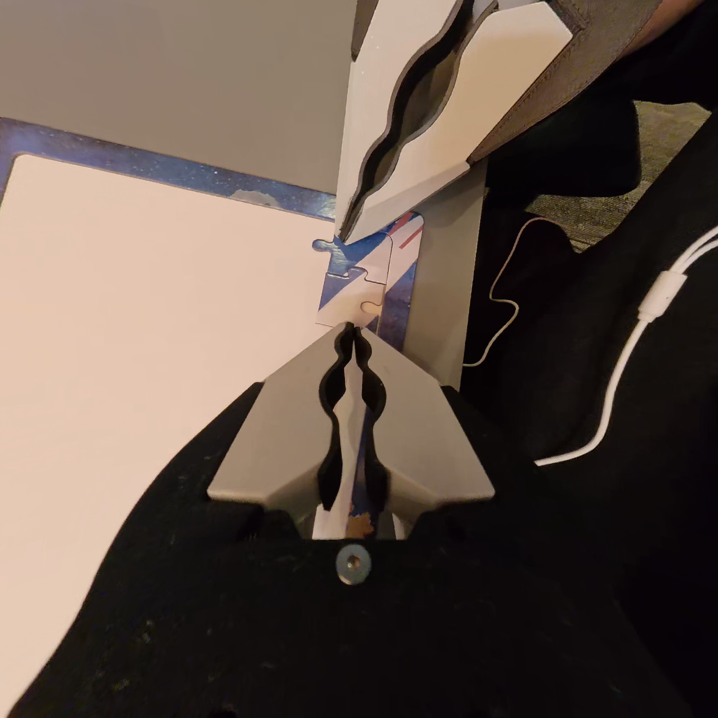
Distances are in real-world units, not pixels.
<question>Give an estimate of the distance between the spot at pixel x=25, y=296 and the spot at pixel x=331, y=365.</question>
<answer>Approximately 15.4 cm</answer>
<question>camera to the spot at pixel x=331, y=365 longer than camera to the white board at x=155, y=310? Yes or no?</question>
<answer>No</answer>
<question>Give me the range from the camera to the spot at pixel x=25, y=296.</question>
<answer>Approximately 14.1 cm</answer>
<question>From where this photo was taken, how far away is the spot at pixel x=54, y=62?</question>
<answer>Approximately 15.0 cm</answer>
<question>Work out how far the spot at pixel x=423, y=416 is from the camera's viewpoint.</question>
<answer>Approximately 8.5 cm</answer>
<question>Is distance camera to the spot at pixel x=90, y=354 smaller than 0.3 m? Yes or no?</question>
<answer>Yes</answer>
